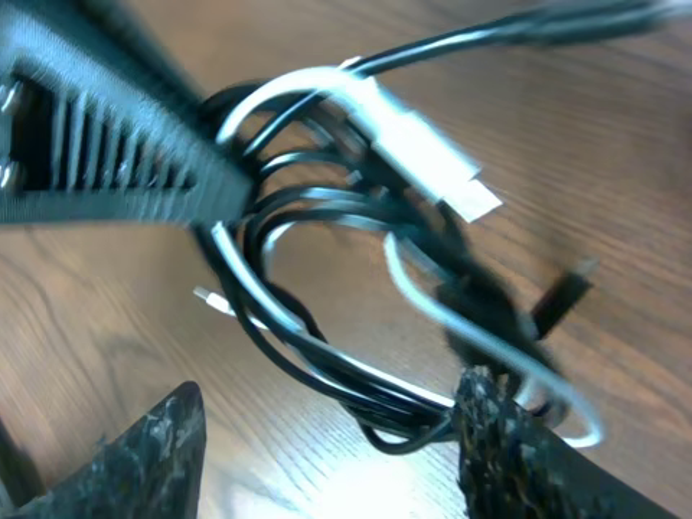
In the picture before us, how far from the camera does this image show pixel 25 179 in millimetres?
121

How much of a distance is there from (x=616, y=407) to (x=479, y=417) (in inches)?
9.68

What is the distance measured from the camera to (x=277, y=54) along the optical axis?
1.597 ft

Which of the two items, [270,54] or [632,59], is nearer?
[632,59]

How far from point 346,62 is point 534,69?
0.170 metres

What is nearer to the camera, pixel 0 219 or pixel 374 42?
pixel 0 219

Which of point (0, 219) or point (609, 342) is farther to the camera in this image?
point (609, 342)

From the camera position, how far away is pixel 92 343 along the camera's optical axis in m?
0.495

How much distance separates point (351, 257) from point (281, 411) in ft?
0.448

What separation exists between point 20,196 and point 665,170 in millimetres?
346

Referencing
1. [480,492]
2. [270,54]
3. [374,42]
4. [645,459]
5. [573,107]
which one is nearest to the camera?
[480,492]

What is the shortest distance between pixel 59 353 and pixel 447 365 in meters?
0.440

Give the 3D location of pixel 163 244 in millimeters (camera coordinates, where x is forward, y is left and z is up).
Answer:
(486, 194, 16)

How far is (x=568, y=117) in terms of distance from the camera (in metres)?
0.340

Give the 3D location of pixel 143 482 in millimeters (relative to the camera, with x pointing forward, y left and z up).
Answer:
(65, 29, -32)

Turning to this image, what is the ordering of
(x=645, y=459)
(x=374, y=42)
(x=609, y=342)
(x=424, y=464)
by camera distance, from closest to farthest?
(x=645, y=459) < (x=609, y=342) < (x=424, y=464) < (x=374, y=42)

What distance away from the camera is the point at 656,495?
26.5 cm

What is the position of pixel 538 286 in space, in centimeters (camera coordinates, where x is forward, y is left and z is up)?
(31.9, -12.8, -1.8)

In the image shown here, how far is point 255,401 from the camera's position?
0.388m

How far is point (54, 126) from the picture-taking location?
0.391 feet

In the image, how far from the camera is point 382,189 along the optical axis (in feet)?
0.413

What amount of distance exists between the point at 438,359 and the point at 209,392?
0.208m

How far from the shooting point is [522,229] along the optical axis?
333 mm
